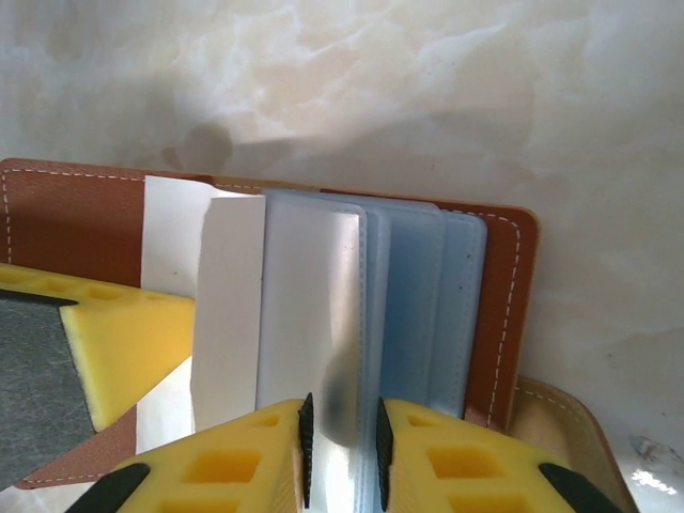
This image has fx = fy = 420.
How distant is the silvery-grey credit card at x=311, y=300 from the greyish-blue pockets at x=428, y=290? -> 0.027 metres
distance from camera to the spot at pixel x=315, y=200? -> 0.099 metres
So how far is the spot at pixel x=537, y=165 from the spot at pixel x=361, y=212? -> 0.042 metres
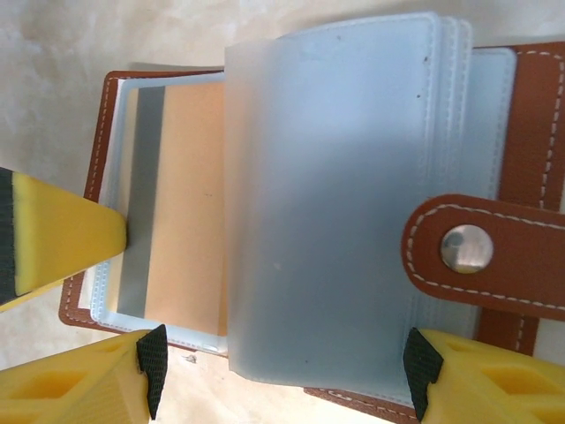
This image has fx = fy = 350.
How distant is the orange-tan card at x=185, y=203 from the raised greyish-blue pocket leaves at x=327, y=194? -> 0.054 metres
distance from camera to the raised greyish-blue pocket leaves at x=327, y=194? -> 0.094 metres
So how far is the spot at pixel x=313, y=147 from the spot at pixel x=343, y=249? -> 0.029 metres
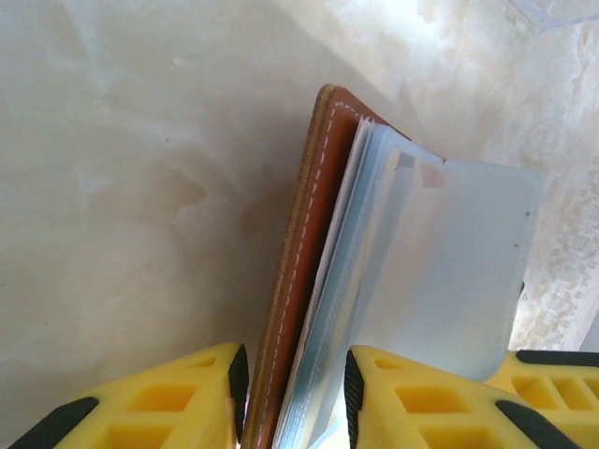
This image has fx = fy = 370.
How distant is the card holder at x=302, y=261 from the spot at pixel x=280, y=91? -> 0.042 metres
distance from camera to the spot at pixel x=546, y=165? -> 0.219 metres
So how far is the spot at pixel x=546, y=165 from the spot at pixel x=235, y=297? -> 0.213 metres
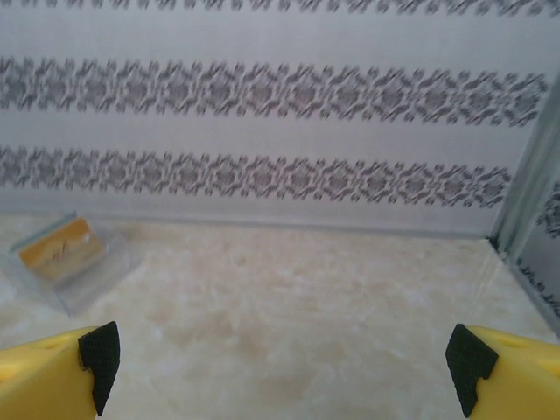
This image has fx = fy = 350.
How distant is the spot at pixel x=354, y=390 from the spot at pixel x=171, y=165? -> 0.410 metres
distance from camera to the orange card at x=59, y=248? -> 0.412 metres
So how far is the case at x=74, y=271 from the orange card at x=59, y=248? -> 0.035 metres
